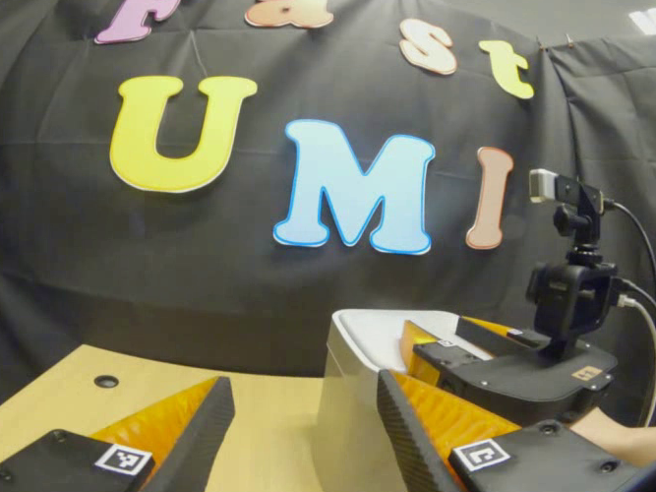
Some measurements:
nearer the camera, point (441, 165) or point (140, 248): point (140, 248)
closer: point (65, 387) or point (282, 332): point (65, 387)
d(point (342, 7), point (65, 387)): 134.8 cm
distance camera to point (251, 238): 70.1 cm
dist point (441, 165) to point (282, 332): 63.0 cm
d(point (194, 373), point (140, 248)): 37.3 cm
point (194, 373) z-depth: 67.2 cm
